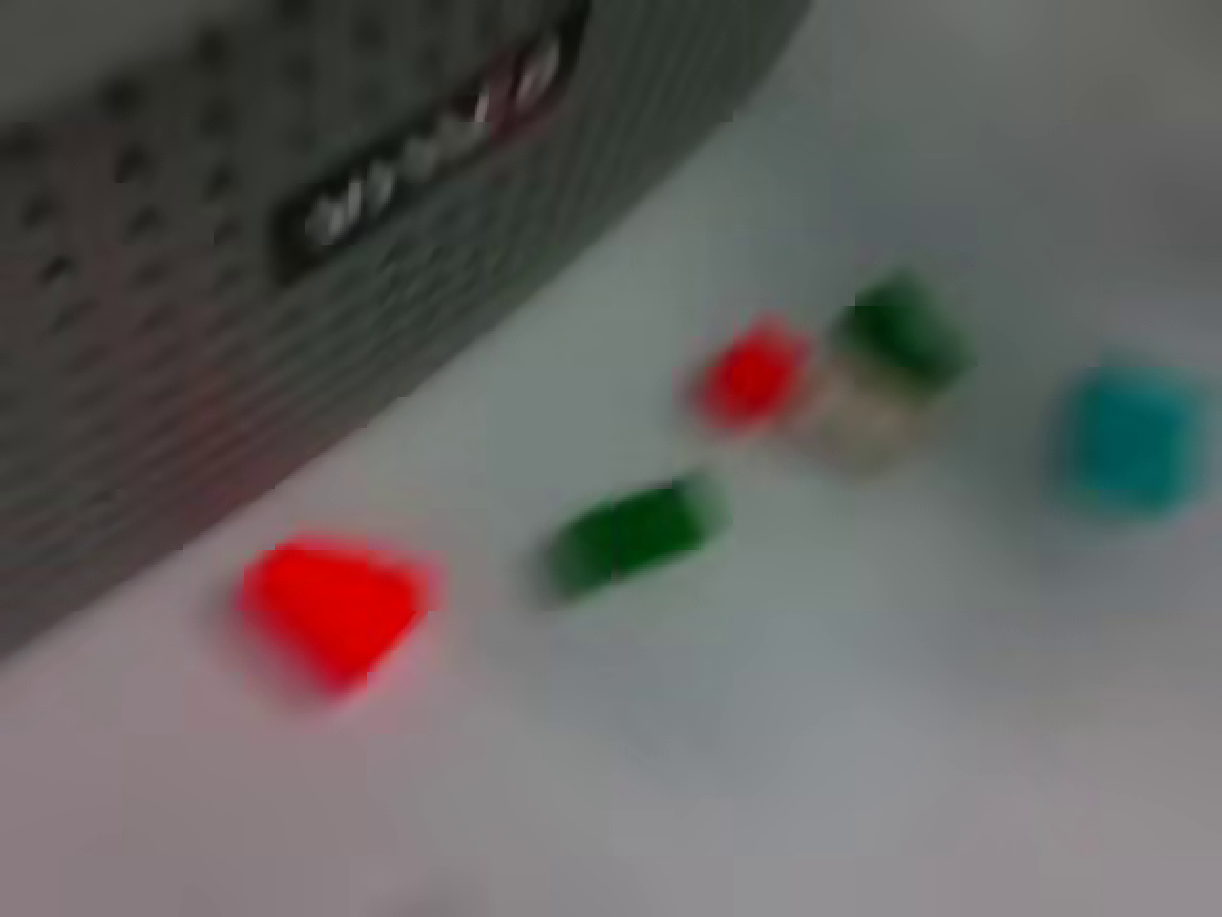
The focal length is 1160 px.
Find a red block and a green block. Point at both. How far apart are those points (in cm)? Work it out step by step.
Red block: pixel (337, 602), depth: about 23.0 cm
Green block: pixel (621, 539), depth: about 25.2 cm
Difference in the image plane: about 5.8 cm
Depth difference = 25.2 - 23.0 = 2.2 cm
Total distance = sqrt(difference in the image plane^2 + depth difference^2) = sqrt(5.8^2 + 2.2^2) = 6.2 cm
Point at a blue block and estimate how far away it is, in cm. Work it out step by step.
Location: (1135, 415)
Edges: (1070, 440), (1205, 440)
Size in pixels = 1205 - 1070 = 135 px
True size: about 3.7 cm
Distance = focal length * true size / size in pixels = 1160 * 3.7 / 135 = 31.8 cm
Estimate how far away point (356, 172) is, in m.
0.161
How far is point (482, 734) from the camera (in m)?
0.241
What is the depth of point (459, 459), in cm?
26.0
